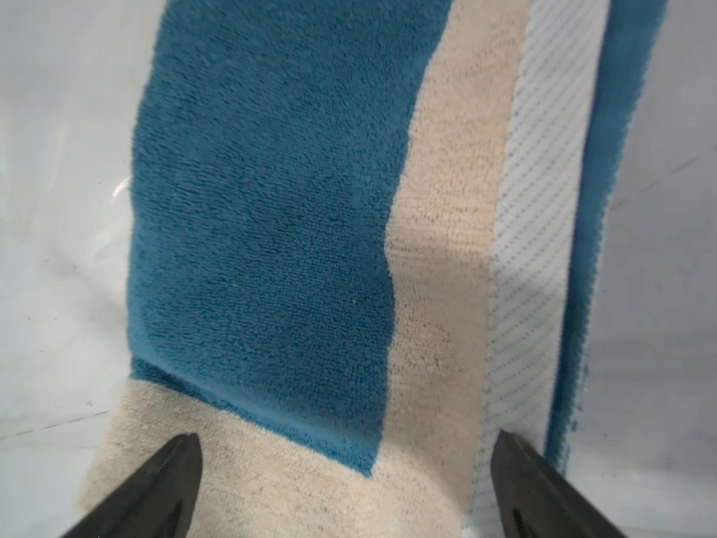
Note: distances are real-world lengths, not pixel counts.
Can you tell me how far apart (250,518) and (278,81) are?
15.8 cm

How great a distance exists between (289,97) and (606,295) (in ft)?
0.439

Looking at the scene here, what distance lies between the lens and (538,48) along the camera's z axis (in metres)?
0.093

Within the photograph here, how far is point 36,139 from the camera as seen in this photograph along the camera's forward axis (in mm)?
204

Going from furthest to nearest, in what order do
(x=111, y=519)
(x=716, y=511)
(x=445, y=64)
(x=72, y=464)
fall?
(x=72, y=464) > (x=716, y=511) > (x=445, y=64) > (x=111, y=519)

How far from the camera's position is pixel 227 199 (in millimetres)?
115

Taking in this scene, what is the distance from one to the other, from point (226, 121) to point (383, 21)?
0.193ft

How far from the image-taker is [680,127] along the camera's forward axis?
0.124 metres

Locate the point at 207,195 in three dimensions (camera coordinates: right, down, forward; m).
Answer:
(-0.052, -0.024, 0.115)

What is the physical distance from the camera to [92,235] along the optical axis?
0.626 feet

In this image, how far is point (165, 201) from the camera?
0.386 feet

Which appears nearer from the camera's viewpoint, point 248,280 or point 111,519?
point 111,519

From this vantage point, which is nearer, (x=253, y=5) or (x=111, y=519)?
(x=111, y=519)

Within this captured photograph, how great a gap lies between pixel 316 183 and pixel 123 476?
142mm

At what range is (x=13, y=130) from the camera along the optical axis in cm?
20.9

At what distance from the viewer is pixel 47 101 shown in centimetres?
20.2

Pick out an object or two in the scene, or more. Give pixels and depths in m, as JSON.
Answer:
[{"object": "towel", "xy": [276, 219], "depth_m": 0.116}]

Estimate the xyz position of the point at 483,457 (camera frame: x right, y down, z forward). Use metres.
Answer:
(0.039, 0.054, 0.107)
